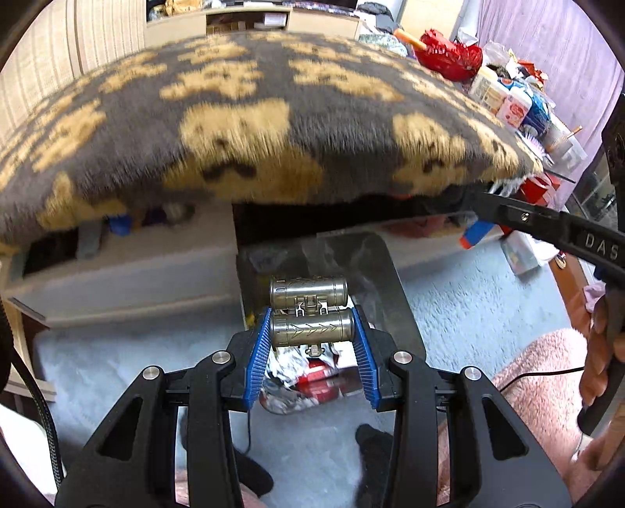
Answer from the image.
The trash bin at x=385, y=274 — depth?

About 29.8 centimetres

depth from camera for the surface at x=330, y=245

About 30.9 centimetres

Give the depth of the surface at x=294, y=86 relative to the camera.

About 18.7 centimetres

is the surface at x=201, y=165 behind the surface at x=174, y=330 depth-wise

No

